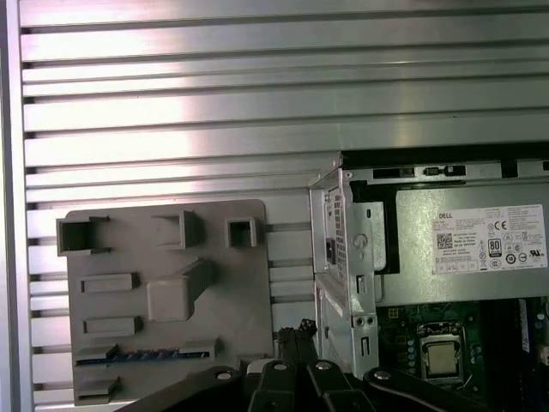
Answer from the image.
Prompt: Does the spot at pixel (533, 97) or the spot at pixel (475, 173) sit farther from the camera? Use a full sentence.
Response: Between the spot at pixel (533, 97) and the spot at pixel (475, 173), the greater distance from the camera belongs to the spot at pixel (533, 97).

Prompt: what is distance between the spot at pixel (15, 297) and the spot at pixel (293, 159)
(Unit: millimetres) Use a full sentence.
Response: A string stretched from the spot at pixel (15, 297) to the spot at pixel (293, 159) would measure 347 mm.

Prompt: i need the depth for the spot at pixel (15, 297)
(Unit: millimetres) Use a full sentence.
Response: Along the camera's viewing axis, the spot at pixel (15, 297) is 374 mm out.

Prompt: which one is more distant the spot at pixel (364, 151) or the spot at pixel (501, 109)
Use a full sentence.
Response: Between the spot at pixel (501, 109) and the spot at pixel (364, 151), the one that lies farther from the camera is the spot at pixel (501, 109).

